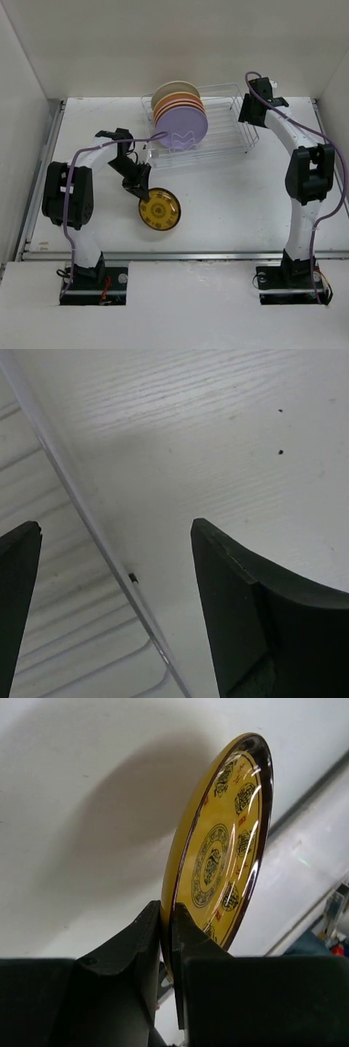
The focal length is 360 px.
the thin pale bar at (62, 475) lateral offset from jaws - Left by 4.0 cm.
forward fingertip travel left to the thin pale bar at (62, 475) - 8.3 cm.
